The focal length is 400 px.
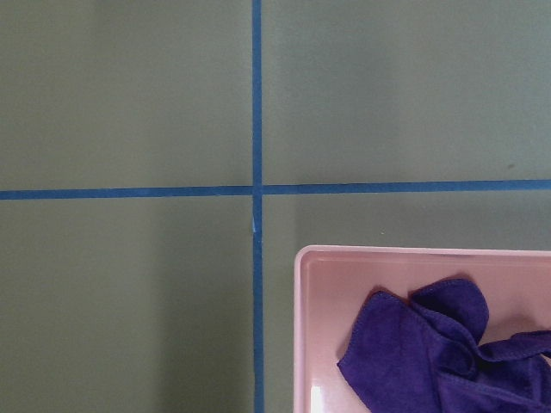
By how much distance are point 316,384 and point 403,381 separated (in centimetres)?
8.2

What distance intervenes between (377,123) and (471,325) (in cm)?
22.1

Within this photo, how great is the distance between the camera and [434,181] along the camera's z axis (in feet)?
1.344

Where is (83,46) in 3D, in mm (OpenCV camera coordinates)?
(-220, -180, 452)

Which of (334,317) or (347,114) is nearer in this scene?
(334,317)

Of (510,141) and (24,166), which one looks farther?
(24,166)

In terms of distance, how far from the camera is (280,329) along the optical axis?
0.400 metres

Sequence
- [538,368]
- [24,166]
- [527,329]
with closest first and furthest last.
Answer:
[538,368]
[527,329]
[24,166]

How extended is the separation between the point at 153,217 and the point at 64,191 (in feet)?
0.342

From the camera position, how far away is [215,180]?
0.423 m

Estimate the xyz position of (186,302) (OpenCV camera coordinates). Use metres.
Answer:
(-0.093, 0.100, 0.409)

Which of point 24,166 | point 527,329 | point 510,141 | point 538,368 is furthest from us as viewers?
point 24,166

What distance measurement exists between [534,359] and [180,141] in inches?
15.85

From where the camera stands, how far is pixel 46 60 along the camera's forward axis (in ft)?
1.483

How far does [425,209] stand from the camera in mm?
407

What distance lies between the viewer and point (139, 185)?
42.8 cm

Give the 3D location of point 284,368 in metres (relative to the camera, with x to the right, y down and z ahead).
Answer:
(0.008, 0.163, 0.395)

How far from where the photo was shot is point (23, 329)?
0.415 meters

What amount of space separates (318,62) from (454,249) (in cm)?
24.1

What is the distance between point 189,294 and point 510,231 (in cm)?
33.0

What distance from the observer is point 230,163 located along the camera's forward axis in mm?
425

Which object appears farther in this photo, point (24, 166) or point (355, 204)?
point (24, 166)

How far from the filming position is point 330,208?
41.2 centimetres
